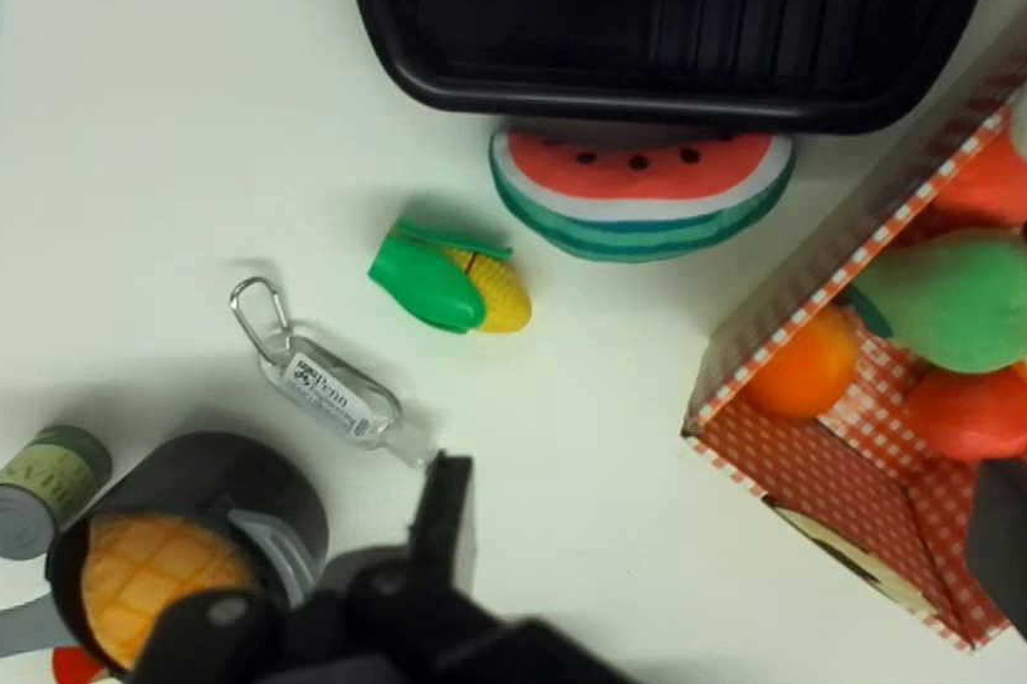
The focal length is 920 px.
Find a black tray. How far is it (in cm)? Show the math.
Pixel: (664, 15)
Endpoints: (365, 25), (967, 25)
Size in pixels = 967 − 365 = 602 px
Physical size ≈ 24.6 cm
Depth = focal length × physical size / size in pixels = 920 × 24.6 / 602 = 37.6 cm
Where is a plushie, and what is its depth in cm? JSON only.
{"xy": [153, 573], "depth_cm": 41.6}
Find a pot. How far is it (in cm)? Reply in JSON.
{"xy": [235, 469], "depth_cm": 45.1}
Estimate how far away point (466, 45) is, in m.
0.403
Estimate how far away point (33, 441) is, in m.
0.479
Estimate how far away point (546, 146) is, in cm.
39.9
